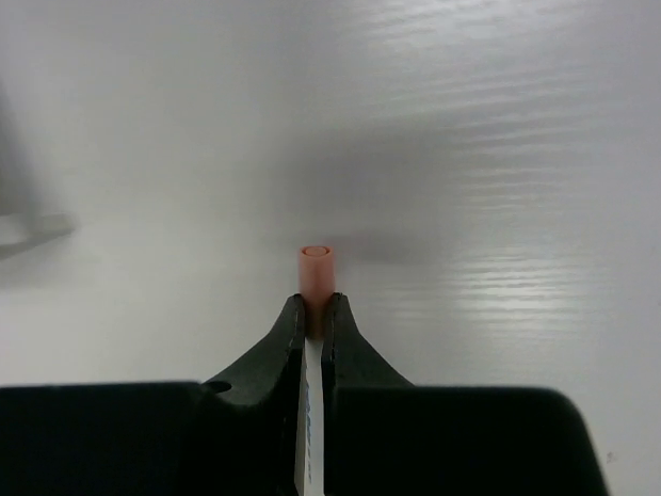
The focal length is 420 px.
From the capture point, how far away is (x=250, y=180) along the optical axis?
0.548 feet

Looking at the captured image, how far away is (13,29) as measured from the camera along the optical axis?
0.162m

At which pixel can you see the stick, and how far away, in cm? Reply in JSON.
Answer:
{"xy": [317, 270], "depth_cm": 13.2}

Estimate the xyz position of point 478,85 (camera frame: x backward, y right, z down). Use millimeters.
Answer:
(-141, 50, -55)

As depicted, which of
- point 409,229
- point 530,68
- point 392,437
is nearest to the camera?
point 392,437

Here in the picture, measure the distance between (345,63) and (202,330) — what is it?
13.3 centimetres

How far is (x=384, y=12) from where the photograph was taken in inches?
5.42

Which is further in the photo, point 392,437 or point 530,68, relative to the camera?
point 530,68

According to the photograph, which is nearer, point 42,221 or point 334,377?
point 334,377

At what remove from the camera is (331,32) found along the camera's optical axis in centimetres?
14.3

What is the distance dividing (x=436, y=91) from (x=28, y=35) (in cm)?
15.6

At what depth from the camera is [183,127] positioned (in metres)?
0.164

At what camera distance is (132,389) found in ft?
0.112

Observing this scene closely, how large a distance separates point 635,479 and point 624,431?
0.028 metres

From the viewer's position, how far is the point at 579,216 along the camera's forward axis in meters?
0.150

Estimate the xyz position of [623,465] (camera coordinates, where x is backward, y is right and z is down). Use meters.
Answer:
(-0.185, 0.131, 0.098)

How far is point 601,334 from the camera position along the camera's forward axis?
165 mm

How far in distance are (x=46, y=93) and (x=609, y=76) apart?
0.207m
